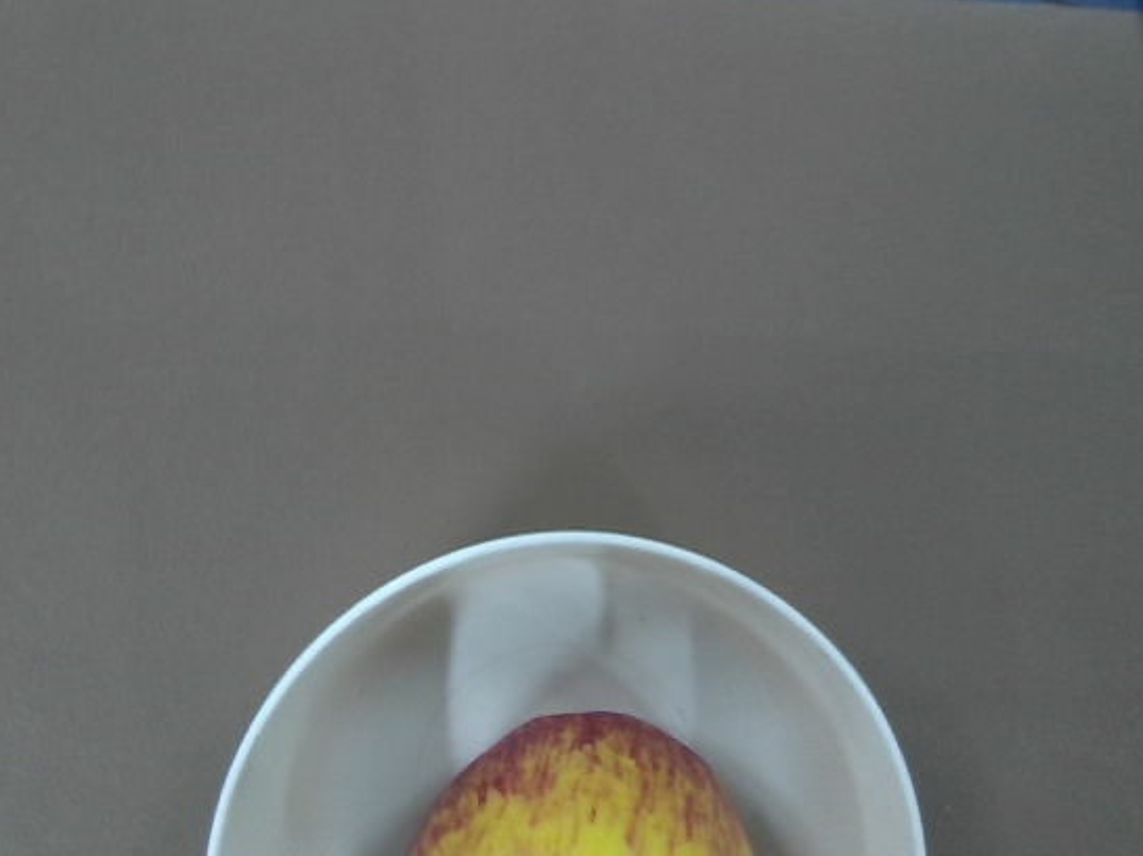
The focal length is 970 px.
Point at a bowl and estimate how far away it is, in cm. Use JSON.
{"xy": [512, 630], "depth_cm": 19.2}
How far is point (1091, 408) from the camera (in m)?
0.211
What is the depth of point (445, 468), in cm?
20.9
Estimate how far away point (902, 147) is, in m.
0.212
